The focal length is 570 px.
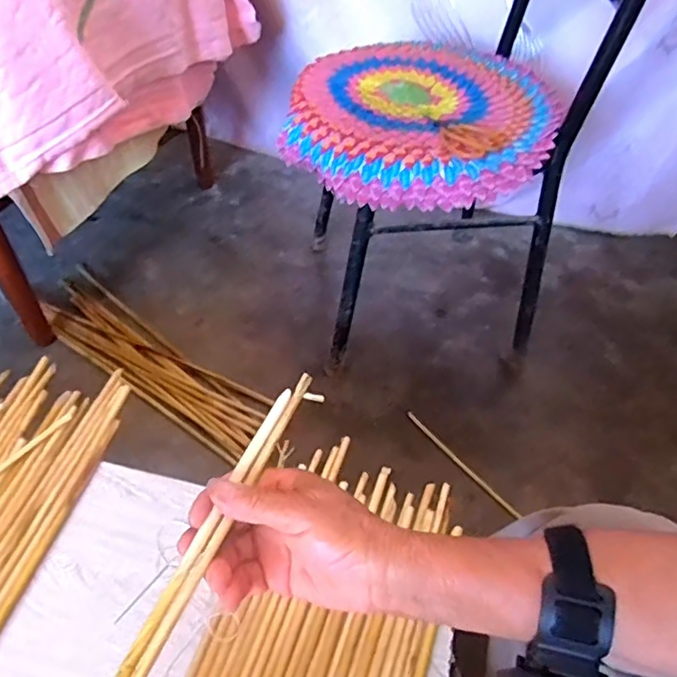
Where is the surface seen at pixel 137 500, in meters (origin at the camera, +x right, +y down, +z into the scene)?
(-0.179, 0.144, 0.510)

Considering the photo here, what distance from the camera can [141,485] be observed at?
20.49 inches

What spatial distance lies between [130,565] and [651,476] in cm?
78.2

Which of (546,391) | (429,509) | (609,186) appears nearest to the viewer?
(429,509)

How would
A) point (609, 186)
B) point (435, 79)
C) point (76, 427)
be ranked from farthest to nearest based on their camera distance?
point (609, 186), point (435, 79), point (76, 427)

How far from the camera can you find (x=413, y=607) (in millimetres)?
321

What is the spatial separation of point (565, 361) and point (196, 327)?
2.177ft

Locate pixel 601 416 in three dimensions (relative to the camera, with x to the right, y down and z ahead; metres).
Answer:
(0.428, 0.126, 0.933)

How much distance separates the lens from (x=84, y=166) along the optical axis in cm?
87.9

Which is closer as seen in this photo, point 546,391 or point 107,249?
point 546,391

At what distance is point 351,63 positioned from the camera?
85.7 centimetres

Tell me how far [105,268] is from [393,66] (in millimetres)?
690

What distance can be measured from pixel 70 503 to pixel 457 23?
3.423 feet

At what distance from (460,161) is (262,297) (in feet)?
1.582

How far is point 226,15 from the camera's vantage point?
98.6 cm

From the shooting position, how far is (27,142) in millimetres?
704

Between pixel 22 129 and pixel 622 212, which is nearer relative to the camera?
pixel 22 129

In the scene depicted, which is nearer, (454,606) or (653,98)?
(454,606)

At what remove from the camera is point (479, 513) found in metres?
0.853

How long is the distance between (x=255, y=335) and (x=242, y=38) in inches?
21.59

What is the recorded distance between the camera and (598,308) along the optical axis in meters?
1.108

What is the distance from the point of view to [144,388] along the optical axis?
93.0cm

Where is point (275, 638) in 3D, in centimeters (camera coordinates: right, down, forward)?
(-4.7, 22.4, 42.9)
